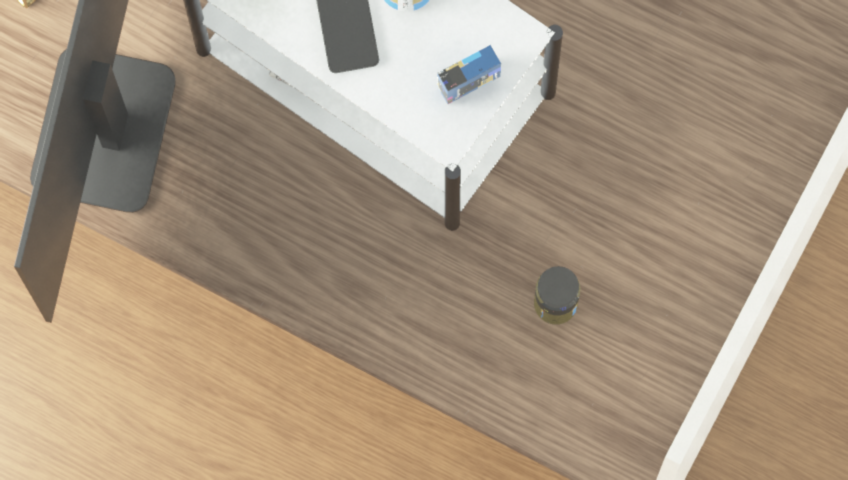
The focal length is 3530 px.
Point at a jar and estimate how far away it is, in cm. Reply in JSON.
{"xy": [557, 295], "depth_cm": 480.2}
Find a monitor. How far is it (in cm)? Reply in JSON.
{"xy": [91, 143], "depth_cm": 487.1}
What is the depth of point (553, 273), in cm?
480.9
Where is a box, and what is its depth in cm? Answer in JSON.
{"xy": [469, 74], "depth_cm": 460.0}
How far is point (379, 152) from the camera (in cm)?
496.8
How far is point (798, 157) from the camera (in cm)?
496.9
